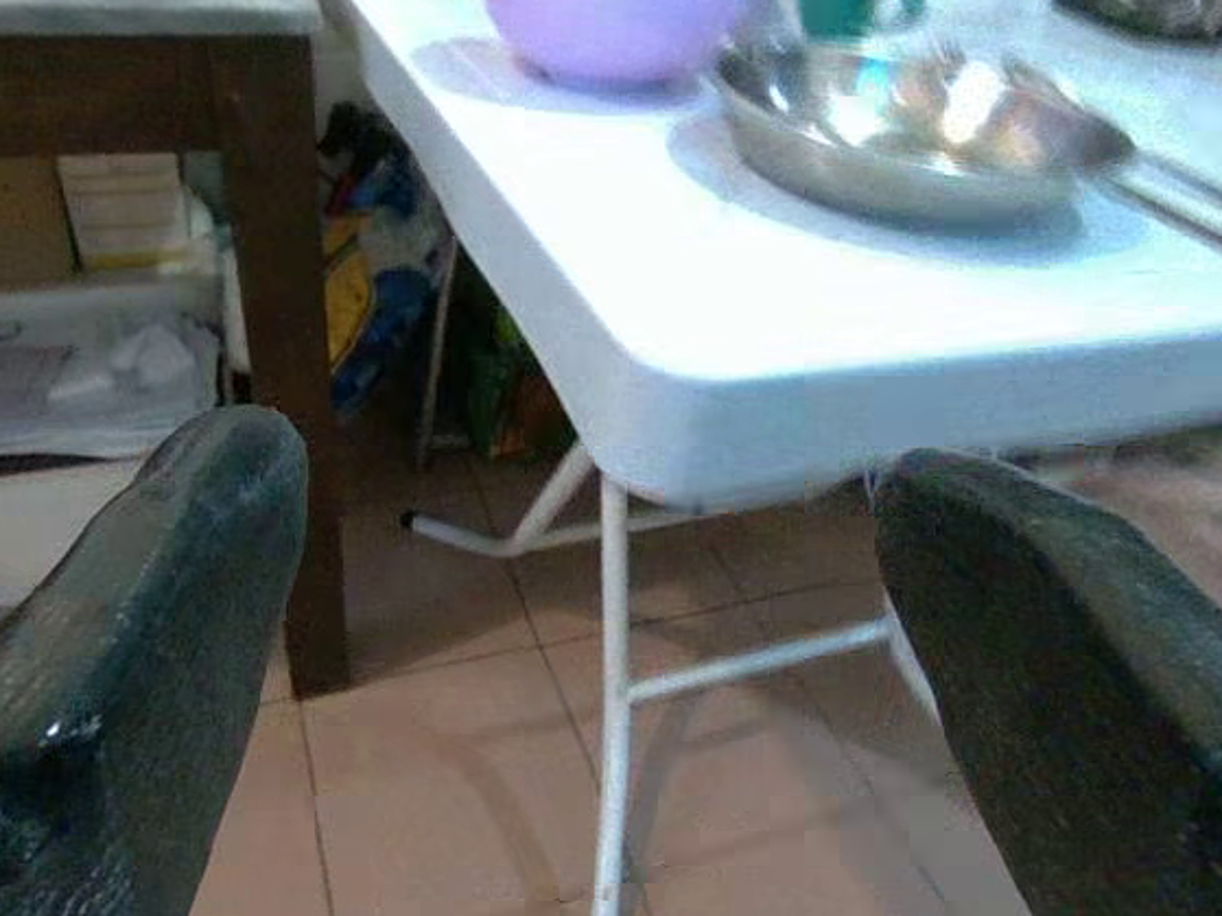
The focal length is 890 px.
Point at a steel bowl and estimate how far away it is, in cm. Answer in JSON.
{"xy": [925, 138], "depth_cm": 38.7}
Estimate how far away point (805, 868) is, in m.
0.847
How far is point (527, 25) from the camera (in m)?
0.406
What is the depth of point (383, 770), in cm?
89.3
